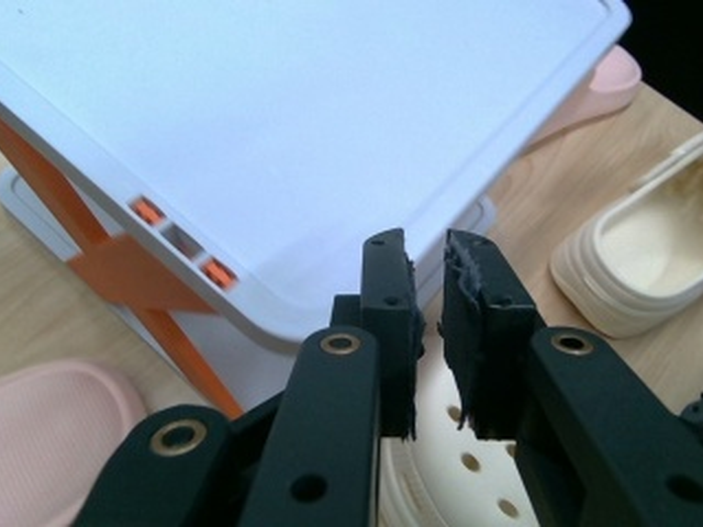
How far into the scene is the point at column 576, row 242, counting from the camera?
About 323 millimetres.
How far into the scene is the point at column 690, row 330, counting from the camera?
About 345 millimetres.
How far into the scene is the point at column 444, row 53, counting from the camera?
About 189 millimetres.
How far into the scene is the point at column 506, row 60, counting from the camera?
About 194 millimetres.
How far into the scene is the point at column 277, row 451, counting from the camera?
About 55 millimetres.
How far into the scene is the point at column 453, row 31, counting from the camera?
About 197 millimetres.
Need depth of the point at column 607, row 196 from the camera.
About 404 millimetres.
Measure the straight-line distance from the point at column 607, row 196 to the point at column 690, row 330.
About 129 millimetres.
